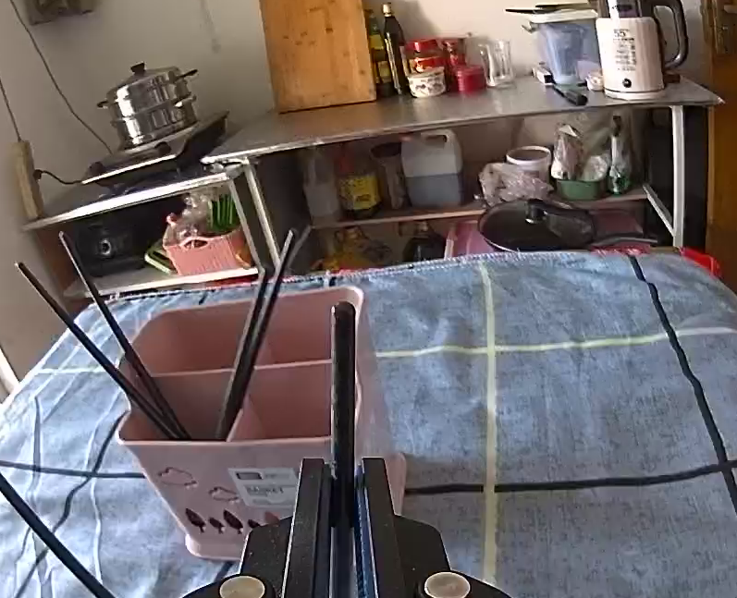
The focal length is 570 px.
How far is the surface at (x=4, y=555) to the surface at (x=473, y=491)? As the crow flies, the surface at (x=4, y=555) to the surface at (x=473, y=491) is 0.38 meters.
what's the gap in depth from the surface at (x=711, y=404) to the surface at (x=234, y=252) The depth gap between the surface at (x=711, y=404) and the farther surface at (x=234, y=252) is 1.07 meters.
How far away from the viewer does the surface at (x=56, y=21) sit? The surface at (x=56, y=21) lies at roughly 1.55 meters from the camera.
Tell me how far into the scene the surface at (x=4, y=555) sits, measured from the camera. Along the camera's viewing axis, the surface at (x=4, y=555) is 0.36 meters out.
From the camera's viewpoint, is the surface at (x=473, y=491) closer in than the surface at (x=65, y=221)? Reply YES or NO. YES
Report the point-to-point distance between the surface at (x=65, y=221) and the surface at (x=234, y=252). The surface at (x=234, y=252) lies at a distance from the surface at (x=65, y=221) of about 0.53 meters.
